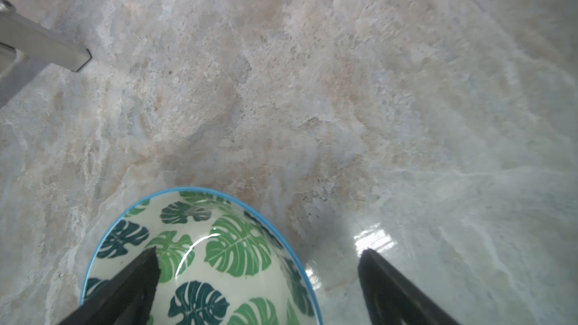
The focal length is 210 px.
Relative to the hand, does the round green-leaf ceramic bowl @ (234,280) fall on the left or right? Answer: Easy: left.
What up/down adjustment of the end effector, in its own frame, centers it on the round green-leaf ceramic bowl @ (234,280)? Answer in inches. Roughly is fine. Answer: It's 2 in down.
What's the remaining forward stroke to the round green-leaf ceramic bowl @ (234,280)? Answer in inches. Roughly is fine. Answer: Approx. 1 in.
